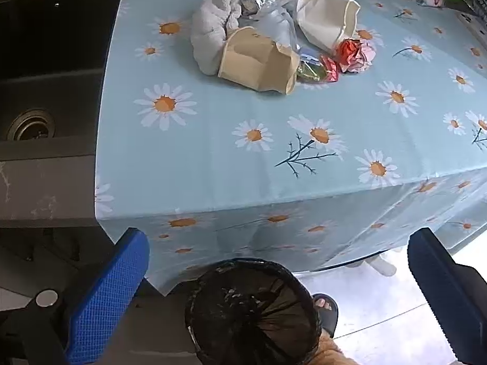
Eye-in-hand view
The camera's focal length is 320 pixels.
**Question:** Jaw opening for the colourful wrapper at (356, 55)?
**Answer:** ~5.1 cm

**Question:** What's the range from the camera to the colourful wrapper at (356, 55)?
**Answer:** ~40.5 cm

